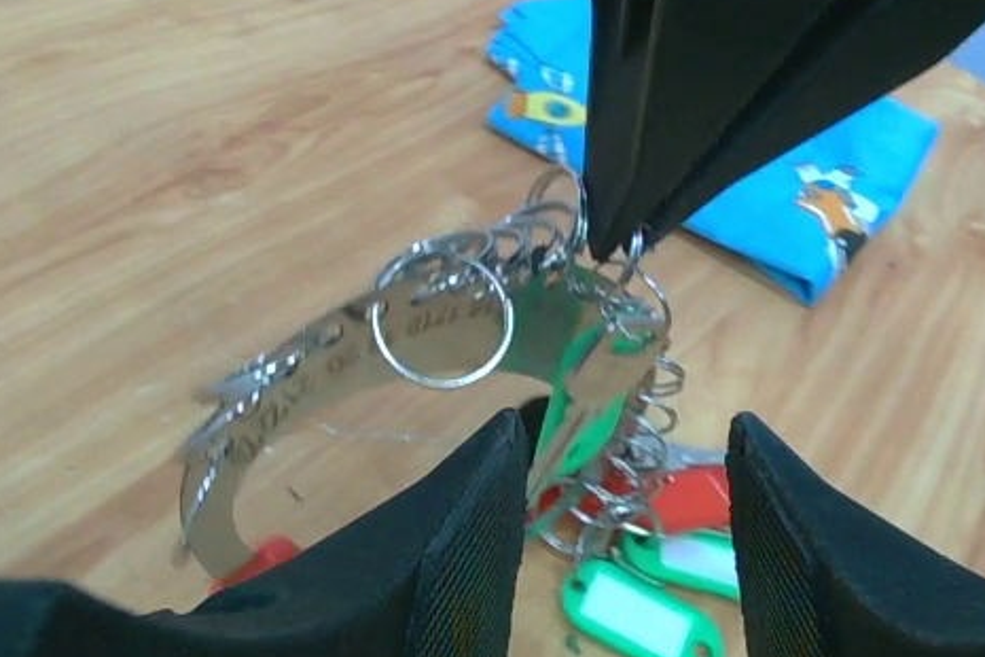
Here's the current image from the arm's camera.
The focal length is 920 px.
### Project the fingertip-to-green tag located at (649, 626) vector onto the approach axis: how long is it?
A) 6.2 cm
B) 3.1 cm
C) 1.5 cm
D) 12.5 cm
C)

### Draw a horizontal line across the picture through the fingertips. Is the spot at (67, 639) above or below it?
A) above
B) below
B)

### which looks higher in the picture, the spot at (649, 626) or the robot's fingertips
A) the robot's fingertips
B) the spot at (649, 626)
A)

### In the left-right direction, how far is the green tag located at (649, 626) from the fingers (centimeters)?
Right 0.6 cm

